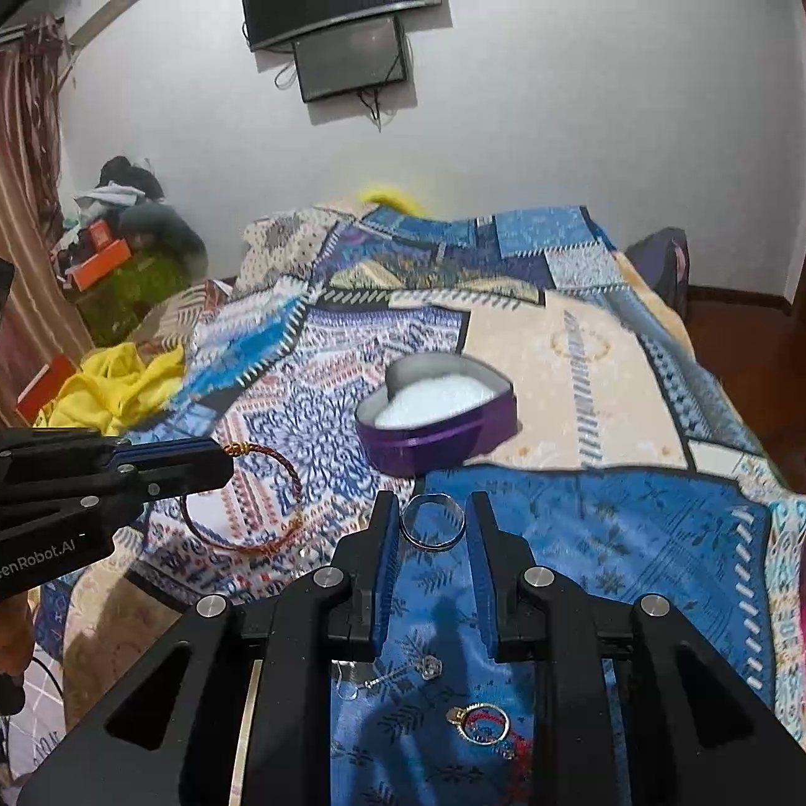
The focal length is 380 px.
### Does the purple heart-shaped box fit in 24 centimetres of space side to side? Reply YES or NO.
YES

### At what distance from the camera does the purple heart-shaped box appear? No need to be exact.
22 centimetres

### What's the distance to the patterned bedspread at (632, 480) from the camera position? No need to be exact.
19 centimetres

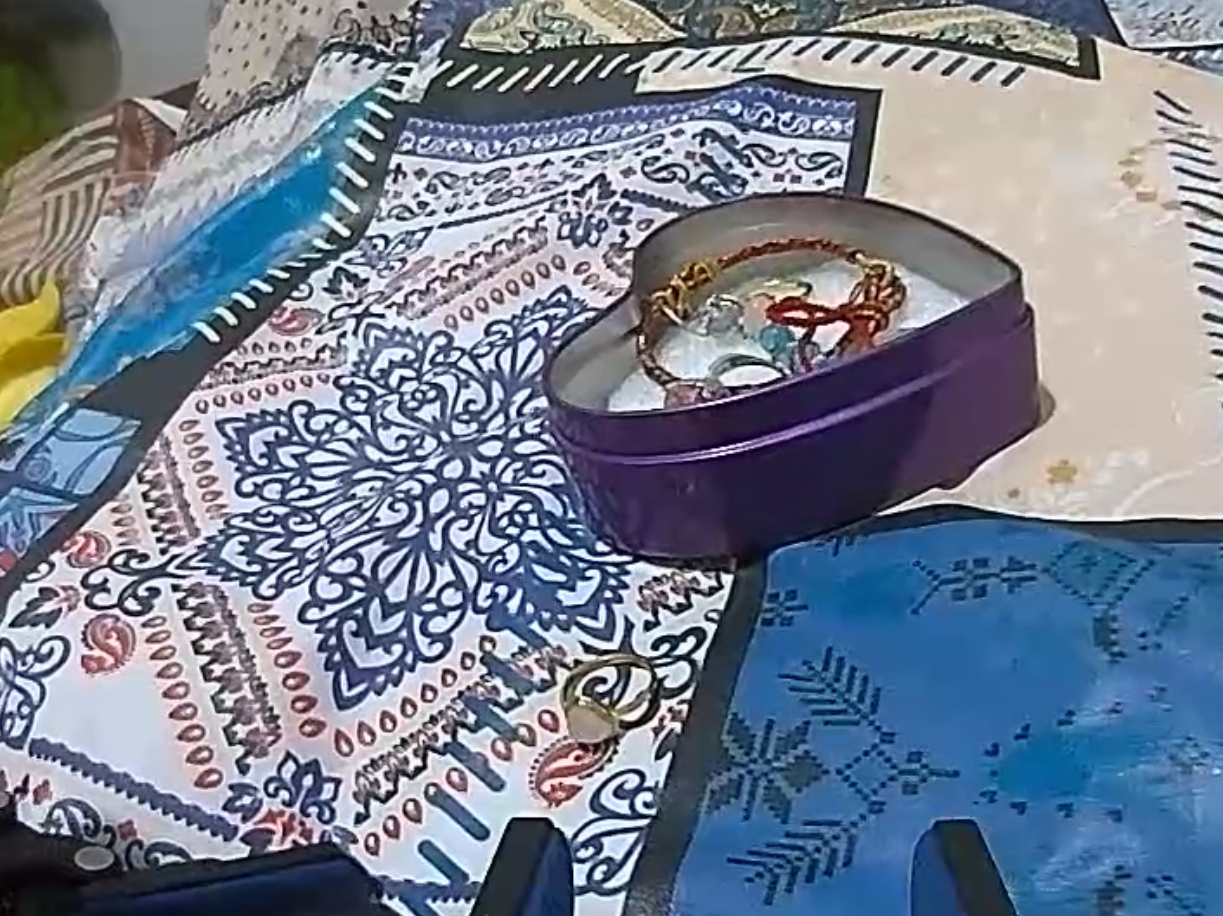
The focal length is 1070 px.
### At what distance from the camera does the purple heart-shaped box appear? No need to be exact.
20 centimetres

